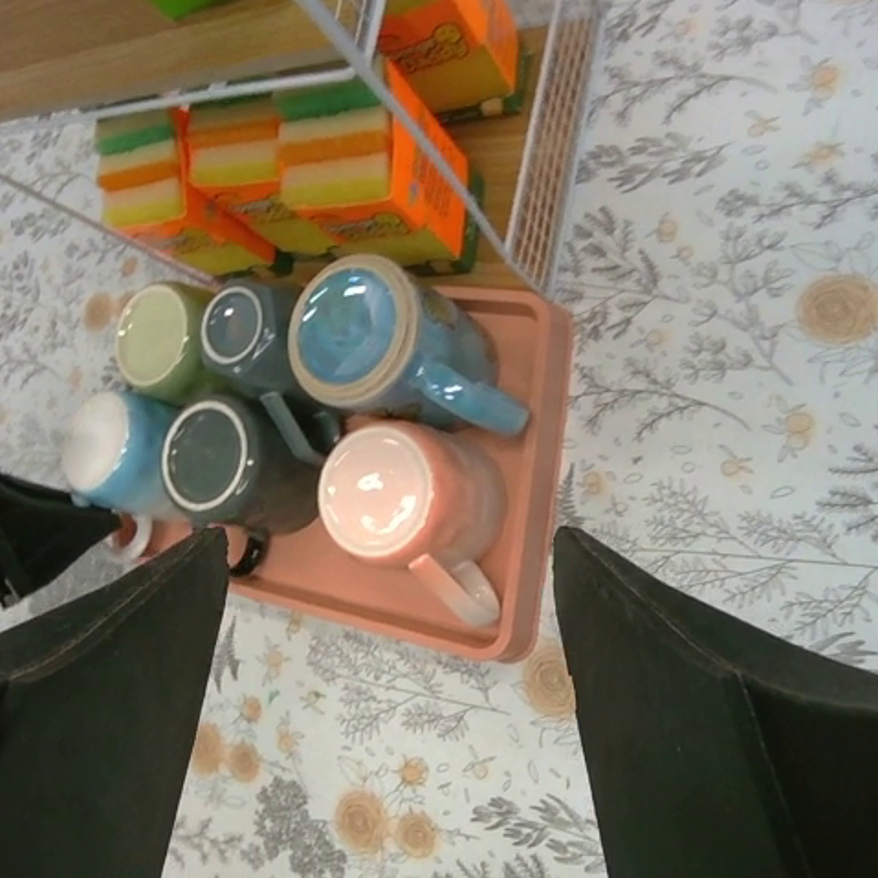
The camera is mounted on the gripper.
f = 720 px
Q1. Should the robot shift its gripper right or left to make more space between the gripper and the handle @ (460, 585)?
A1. Left

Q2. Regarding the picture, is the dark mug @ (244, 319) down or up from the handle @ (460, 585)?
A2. Up

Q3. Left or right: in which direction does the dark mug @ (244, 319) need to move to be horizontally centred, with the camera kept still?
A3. Right

